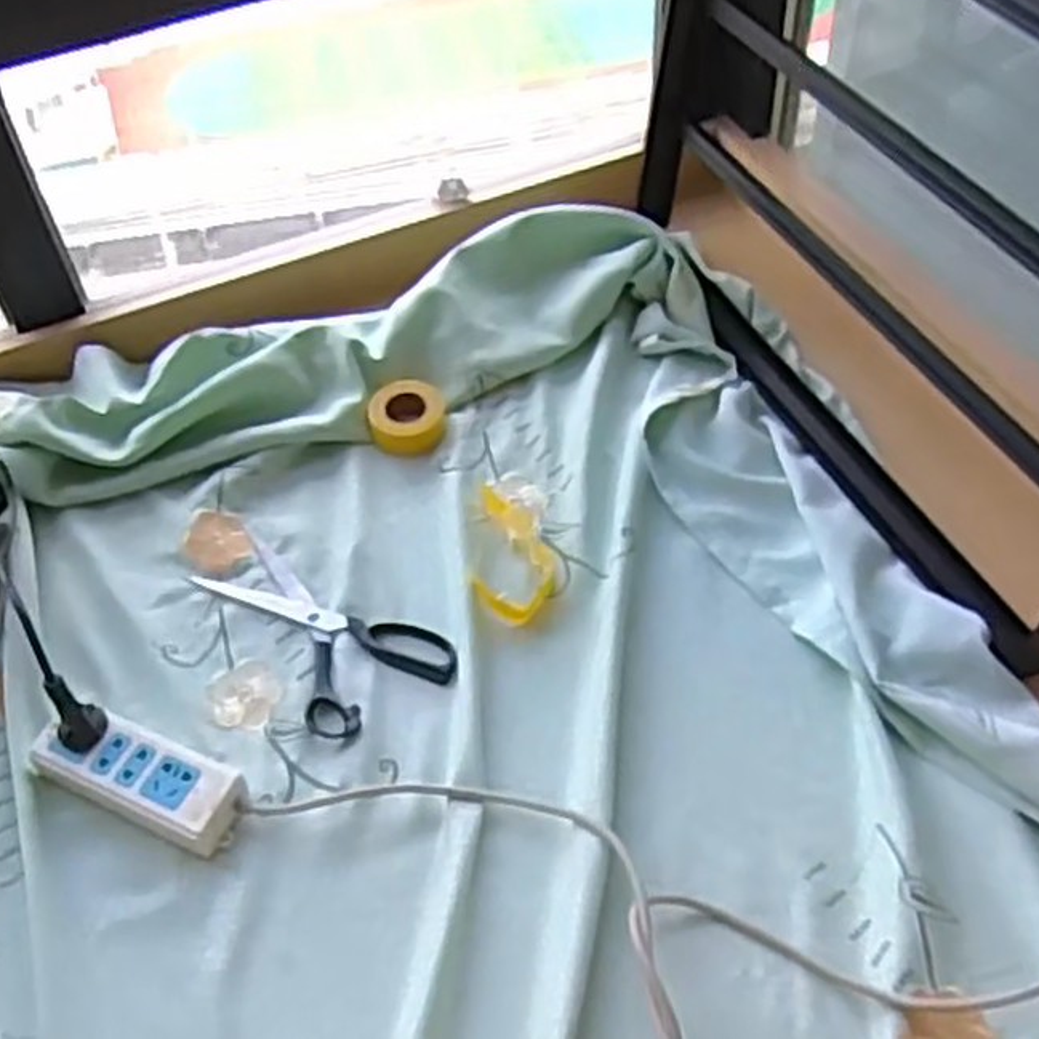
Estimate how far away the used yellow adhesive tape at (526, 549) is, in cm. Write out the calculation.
Opposite edges: (520, 502), (508, 625)
True span across the view ≈ 9.8 cm
Apparent span = sqrt((520 - 508)^2 + (625 - 502)^2) = 124 px
Focal length ≈ 1120 px
Depth = focal length * true span / apparent span = 1120 * 9.8 / 124 = 88.5 cm
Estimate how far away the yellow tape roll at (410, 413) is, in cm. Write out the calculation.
Opposite edges: (366, 417), (446, 417)
True span across the view ≈ 7.2 cm
Apparent span = 446 - 366 = 80 px
Depth = focal length * true span / apparent span = 1120 * 7.2 / 80 = 100.8 cm
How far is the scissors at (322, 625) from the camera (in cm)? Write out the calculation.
Opposite edges: (200, 576), (333, 740)
True span across the view ≈ 16.6 cm
Apparent span = sqrt((333 - 200)^2 + (740 - 576)^2) = 211 px
Depth = focal length * true span / apparent span = 1120 * 16.6 / 211 = 88.1 cm
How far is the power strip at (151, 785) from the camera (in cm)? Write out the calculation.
Opposite edges: (44, 729), (233, 824)
True span across the view ≈ 14.9 cm
Apparent span = sqrt((233 - 44)^2 + (824 - 729)^2) = 212 px
Depth = focal length * true span / apparent span = 1120 * 14.9 / 212 = 78.7 cm
